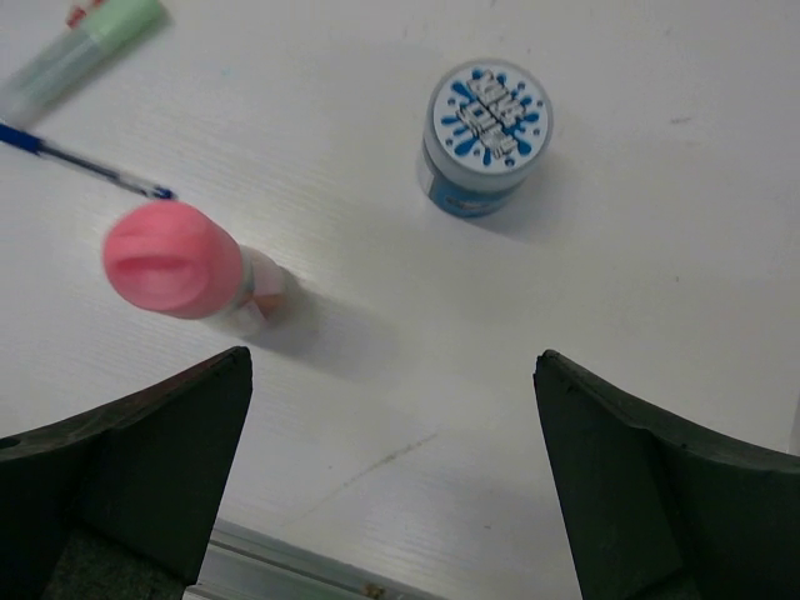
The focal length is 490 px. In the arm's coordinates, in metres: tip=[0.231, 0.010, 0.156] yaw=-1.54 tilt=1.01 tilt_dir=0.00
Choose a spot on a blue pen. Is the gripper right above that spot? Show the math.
Blue pen: pixel (129, 180)
Where the gripper would land: (391, 362)
Offset right in the picture ≈ -0.164 m
Offset up in the picture ≈ 0.111 m
Picture right, in the arm's axes = (cos(yaw), sin(yaw)) = (cos(-1.54), sin(-1.54)) = (0.031, -1.000)
Picture up, in the arm's axes = (-sin(yaw), cos(yaw)) = (1.000, 0.031)
Move = offset right · picture right + offset up · picture up = -0.164 · (0.031, -1.000) + 0.111 · (1.000, 0.031) = (0.106, 0.167) m
Goal = tip + move = (0.231, 0.010) + (0.106, 0.167) = (0.337, 0.177) m
Length of the move = √(0.106² + 0.167²) = 0.198 m
Lined up (within 0.02 m)? 0.198 ≥ 0.02, so no
